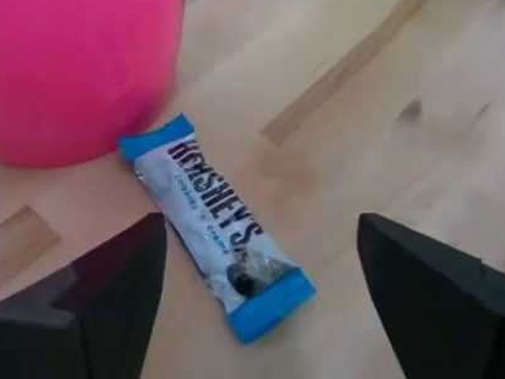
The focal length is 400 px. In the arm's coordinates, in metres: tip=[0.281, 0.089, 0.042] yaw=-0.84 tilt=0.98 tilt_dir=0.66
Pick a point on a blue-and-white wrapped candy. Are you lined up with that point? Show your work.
Blue-and-white wrapped candy: pixel (218, 224)
Spot straight below the gripper: (243, 280)
Gap right in the picture ≈ -0.009 m
Gap up in the picture ≈ 0.020 m
Picture right, in the arm's axes = (cos(yaw), sin(yaw)) = (cos(-0.84), sin(-0.84)) = (0.667, -0.745)
Picture up, in the arm's axes = (-sin(yaw), cos(yaw)) = (0.745, 0.667)
Move = gap right · picture right + gap up · picture up = -0.009 · (0.667, -0.745) + 0.020 · (0.745, 0.667) = (0.009, 0.020) m
Target = tip + move = (0.281, 0.089) + (0.009, 0.020) = (0.290, 0.109) m
Length of the move = √(0.009² + 0.020²) = 0.022 m
Lined up (within 0.02 m)? 0.022 ≥ 0.02, so no
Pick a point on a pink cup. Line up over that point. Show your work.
Pink cup: pixel (26, 45)
Spot straight below the gripper: (243, 280)
Gap right in the picture ≈ -0.067 m
Gap up in the picture ≈ 0.042 m
Picture right, in the arm's axes = (cos(yaw), sin(yaw)) = (cos(-0.84), sin(-0.84)) = (0.667, -0.745)
Picture up, in the arm's axes = (-sin(yaw), cos(yaw)) = (0.745, 0.667)
Move = gap right · picture right + gap up · picture up = -0.067 · (0.667, -0.745) + 0.042 · (0.745, 0.667) = (-0.013, 0.078) m
Target = tip + move = (0.281, 0.089) + (-0.013, 0.078) = (0.268, 0.167) m
Length of the move = √((-0.013)² + 0.078²) = 0.079 m
Already lined up (within 0.02 m)? 0.079 ≥ 0.02, so no
